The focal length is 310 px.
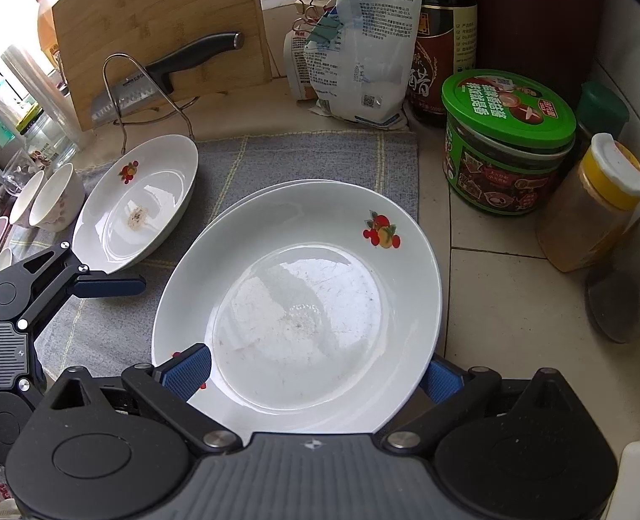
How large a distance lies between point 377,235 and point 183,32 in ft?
1.00

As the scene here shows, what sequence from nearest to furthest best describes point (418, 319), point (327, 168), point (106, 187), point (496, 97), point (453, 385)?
point (453, 385), point (418, 319), point (496, 97), point (327, 168), point (106, 187)

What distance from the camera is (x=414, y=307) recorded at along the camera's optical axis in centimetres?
14.5

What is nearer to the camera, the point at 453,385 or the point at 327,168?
the point at 453,385

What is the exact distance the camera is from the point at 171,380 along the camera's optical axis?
0.310 ft

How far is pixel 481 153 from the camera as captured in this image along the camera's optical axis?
0.572 ft

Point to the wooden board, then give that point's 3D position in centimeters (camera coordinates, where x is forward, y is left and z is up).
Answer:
[154, 34], at (25.1, 18.6, 26.3)

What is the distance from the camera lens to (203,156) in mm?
319

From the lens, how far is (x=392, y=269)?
0.17 meters

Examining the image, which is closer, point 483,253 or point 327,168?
point 483,253

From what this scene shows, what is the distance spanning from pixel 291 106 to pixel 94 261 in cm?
27.6

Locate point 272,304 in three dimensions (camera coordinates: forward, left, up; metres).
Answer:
(0.184, 0.028, -0.026)

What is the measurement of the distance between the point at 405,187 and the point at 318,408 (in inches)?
6.95

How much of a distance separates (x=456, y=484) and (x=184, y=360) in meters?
0.10

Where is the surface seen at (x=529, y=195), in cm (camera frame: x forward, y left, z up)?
(18.3, -14.9, 4.7)

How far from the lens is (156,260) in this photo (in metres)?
0.26

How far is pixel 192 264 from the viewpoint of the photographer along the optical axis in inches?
7.36

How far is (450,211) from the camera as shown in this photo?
8.85 inches
